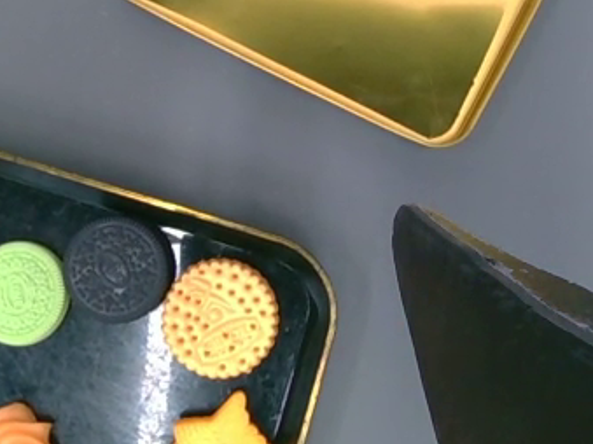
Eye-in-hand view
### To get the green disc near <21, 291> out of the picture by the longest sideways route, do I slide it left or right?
right

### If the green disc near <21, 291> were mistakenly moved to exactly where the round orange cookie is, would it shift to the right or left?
right

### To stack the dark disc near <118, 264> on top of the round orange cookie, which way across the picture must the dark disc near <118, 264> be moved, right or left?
right

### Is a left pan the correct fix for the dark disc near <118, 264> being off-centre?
yes

